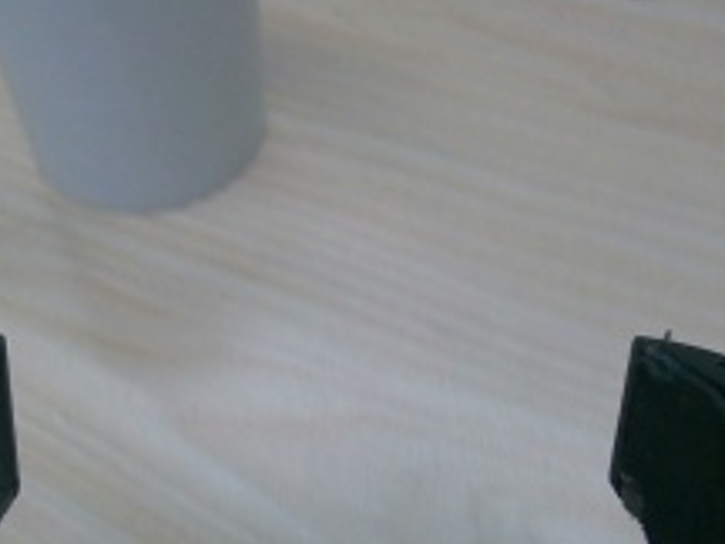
Distance of the spot at pixel (575, 246) from the lens? Round it.
=> 0.23 metres.
distance camera the spot at pixel (337, 186)
Round it.
=> 0.24 metres.
What's the depth to the spot at pixel (525, 408)? Round it.
=> 0.19 metres.
Which of these two is further from the camera: the spot at pixel (78, 431), the spot at pixel (239, 226)?
=> The spot at pixel (239, 226).
the depth at the spot at pixel (216, 374)? Round it.
=> 0.19 metres.
What depth would a depth sensor at the camera report for the spot at pixel (317, 448)? Round it.
=> 0.18 metres.
